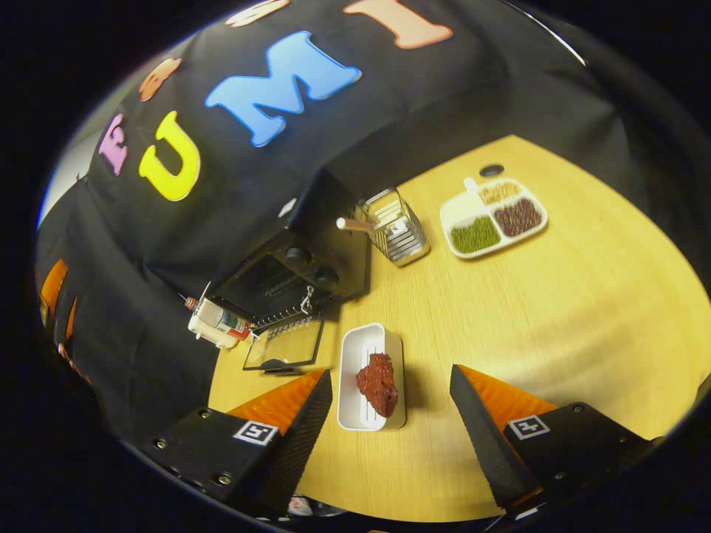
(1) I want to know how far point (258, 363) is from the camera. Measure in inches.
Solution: 18.0 inches
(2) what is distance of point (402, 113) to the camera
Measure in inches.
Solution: 17.4 inches
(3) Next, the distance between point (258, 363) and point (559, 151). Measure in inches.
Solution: 37.9 inches
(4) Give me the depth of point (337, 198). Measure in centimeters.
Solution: 45.1 centimeters
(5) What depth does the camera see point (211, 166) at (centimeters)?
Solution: 55.2 centimeters
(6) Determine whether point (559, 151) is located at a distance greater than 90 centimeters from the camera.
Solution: no
